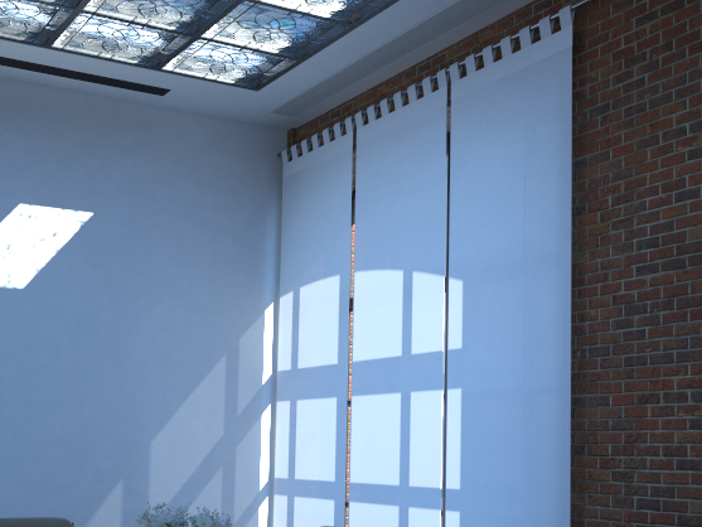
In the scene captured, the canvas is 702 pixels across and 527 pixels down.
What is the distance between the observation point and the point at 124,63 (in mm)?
8221

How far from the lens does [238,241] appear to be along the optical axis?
934 centimetres

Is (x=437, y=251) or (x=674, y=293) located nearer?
(x=674, y=293)

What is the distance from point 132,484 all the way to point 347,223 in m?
2.59

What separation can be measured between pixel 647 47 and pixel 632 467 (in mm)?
2173

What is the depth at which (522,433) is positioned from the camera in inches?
246

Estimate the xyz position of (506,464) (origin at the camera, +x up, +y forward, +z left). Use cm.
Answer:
(-116, 635, -89)

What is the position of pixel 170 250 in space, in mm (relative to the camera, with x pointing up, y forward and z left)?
(97, 9044, 1422)

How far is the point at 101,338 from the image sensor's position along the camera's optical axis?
342 inches

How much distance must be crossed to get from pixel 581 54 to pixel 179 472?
462 centimetres

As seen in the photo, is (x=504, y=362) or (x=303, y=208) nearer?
(x=504, y=362)

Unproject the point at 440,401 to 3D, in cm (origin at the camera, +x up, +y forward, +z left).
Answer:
(-88, 703, -57)

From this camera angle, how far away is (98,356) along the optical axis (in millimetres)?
8654

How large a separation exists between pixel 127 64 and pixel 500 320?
3453 mm

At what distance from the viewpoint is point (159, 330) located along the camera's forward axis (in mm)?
8906

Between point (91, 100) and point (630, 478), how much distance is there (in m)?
5.34

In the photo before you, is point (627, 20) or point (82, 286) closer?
point (627, 20)

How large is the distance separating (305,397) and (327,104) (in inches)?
90.9

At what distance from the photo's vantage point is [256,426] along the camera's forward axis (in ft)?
30.1

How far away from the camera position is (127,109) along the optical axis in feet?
29.7

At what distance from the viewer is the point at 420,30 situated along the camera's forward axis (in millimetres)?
7305

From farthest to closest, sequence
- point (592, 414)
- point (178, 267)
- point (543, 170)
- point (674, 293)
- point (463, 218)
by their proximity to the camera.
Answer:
point (178, 267) → point (463, 218) → point (543, 170) → point (592, 414) → point (674, 293)

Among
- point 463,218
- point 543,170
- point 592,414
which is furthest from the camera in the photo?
point 463,218
